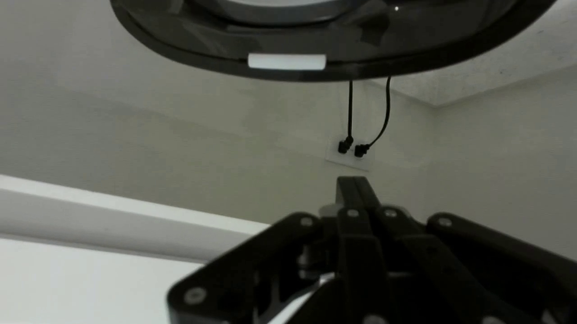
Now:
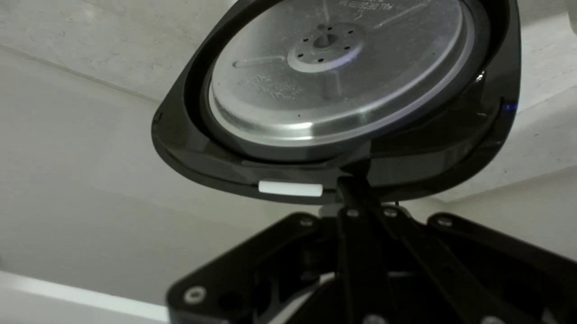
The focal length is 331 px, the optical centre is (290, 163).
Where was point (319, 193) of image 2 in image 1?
[321, 66]
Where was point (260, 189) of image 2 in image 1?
[250, 64]
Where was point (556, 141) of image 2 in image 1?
[561, 37]
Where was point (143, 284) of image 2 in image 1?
[129, 187]
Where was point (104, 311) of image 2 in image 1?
[87, 207]
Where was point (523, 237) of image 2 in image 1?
[508, 139]
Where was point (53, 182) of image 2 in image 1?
[12, 80]
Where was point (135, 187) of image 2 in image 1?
[108, 88]
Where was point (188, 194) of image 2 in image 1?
[167, 96]
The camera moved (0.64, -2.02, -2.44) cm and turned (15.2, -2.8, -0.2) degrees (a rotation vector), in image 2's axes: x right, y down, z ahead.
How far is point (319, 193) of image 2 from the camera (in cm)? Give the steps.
Same point in image 1: (321, 66)
Lens distortion: small
Without the rotation = (321, 66) rotated by (-15.2, 2.8, 0.2) degrees = (336, 156)
Disparity in y = 156 − 193 = -37 px
Pixels from centre = 156 − 163 = -7 px
Depth = (focal length × move down − pixels from centre × move ahead) / disparity = (331 × (-2.02) − (-7) × (-2.44)) / (-37) = (-668.62 − 17.08) / (-37) = -685.7 / (-37) = 18.5 cm
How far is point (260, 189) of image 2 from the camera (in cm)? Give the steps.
Same point in image 1: (250, 64)
Lens distortion: small
Without the rotation = (250, 64) rotated by (-15.2, 2.8, 0.2) degrees = (268, 155)
Disparity in y = 155 − 189 = -34 px
Pixels from centre = 155 − 163 = -8 px
Depth = (focal length × move down − pixels from centre × move ahead) / disparity = (331 × (-2.02) − (-8) × (-2.44)) / (-34) = (-668.62 − 19.52) / (-34) = -688.14 / (-34) = 20.2 cm
